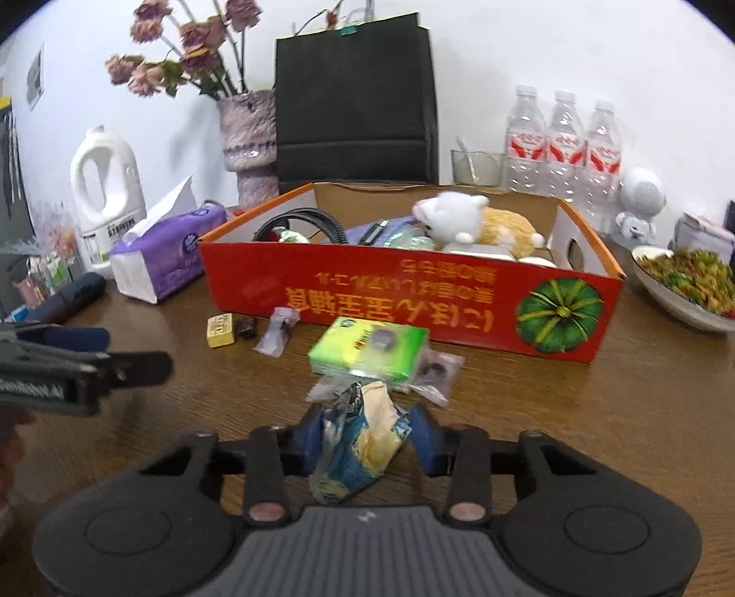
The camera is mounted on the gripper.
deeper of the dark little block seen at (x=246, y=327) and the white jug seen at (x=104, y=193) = the white jug
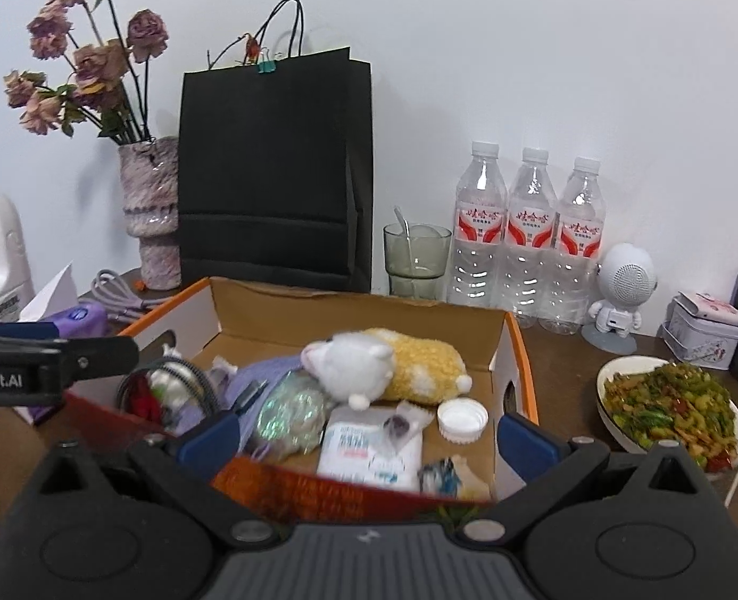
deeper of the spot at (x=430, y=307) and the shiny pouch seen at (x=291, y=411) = the spot at (x=430, y=307)
